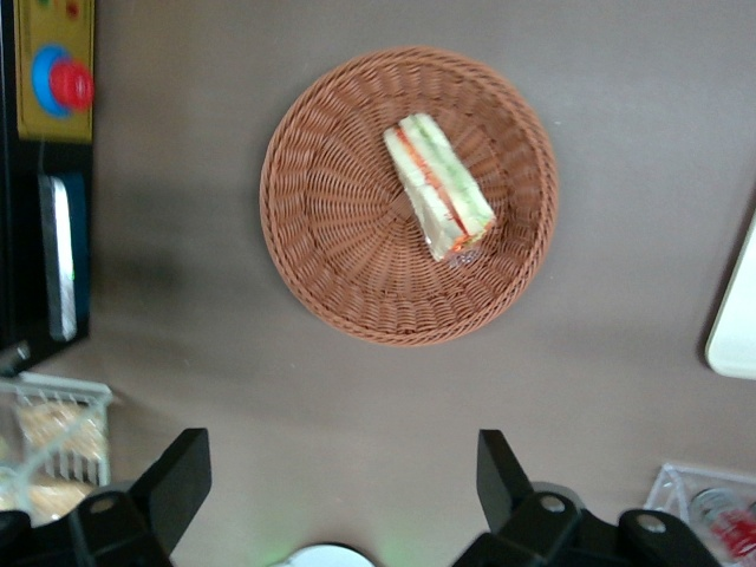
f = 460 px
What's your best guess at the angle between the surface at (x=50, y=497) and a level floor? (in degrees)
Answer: 2°
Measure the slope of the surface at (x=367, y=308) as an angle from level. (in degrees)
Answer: 53°
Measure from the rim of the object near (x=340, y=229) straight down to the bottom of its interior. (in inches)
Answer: 1.7 in
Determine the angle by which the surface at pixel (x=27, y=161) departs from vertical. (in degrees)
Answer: 0°
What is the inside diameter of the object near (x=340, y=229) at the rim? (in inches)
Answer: 10.8 in
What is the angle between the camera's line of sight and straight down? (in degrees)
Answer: 17°
